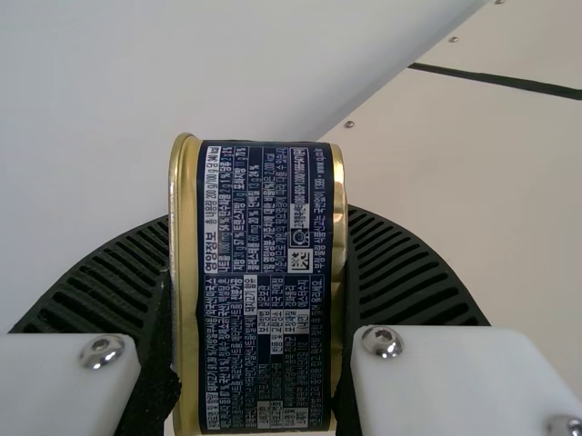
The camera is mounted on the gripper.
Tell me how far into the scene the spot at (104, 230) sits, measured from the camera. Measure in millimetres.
415
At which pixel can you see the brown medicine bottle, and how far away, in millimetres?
Brown medicine bottle not found
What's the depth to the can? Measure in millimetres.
98
